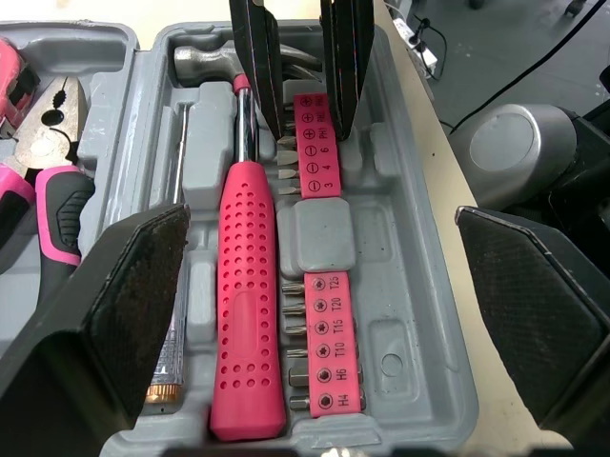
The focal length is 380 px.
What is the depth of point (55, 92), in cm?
17.0
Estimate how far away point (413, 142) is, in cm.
16.2
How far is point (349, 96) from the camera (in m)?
0.147
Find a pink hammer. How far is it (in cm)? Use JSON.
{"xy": [250, 305], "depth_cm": 13.2}
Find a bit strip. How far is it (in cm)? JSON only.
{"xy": [315, 143], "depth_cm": 16.0}
